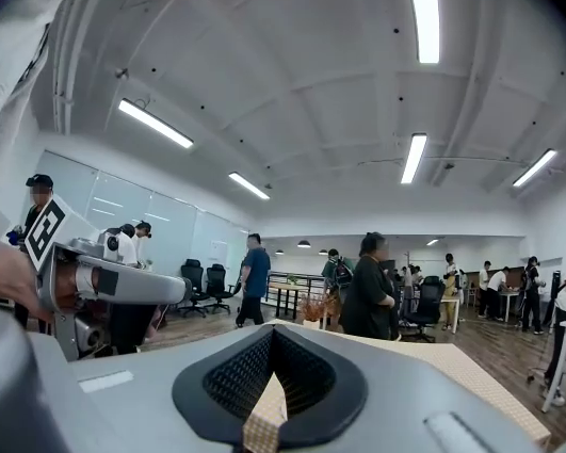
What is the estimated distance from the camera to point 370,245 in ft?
4.58

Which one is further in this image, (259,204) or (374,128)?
(259,204)

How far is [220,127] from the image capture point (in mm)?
2741

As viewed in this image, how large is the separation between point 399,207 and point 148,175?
539.9 centimetres

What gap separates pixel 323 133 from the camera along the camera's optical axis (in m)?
2.85

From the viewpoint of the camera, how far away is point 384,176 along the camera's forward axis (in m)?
3.59

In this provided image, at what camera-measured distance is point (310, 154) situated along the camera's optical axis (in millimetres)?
3423

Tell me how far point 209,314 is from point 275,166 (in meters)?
3.74

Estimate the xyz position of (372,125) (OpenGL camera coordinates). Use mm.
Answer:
(1557, 1783, -2418)

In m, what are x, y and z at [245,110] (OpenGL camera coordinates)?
(-0.609, 1.999, -2.428)

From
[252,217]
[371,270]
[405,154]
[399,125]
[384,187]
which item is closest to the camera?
[371,270]

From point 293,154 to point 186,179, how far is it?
247.7cm

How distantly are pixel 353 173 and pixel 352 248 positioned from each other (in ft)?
11.97

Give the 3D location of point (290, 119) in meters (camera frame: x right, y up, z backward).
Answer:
(0.146, 1.895, -2.623)

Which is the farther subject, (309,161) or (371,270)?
(309,161)

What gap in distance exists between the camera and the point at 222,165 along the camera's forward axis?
3783mm

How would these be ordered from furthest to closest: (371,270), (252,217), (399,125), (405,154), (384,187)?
1. (252,217)
2. (384,187)
3. (405,154)
4. (399,125)
5. (371,270)

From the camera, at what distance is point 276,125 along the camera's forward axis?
9.029ft

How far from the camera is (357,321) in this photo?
3.728 feet

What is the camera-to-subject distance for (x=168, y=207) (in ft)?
9.35

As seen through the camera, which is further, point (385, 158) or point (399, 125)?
point (385, 158)

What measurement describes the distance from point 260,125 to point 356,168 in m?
2.35

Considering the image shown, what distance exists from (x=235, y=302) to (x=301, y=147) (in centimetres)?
420.9
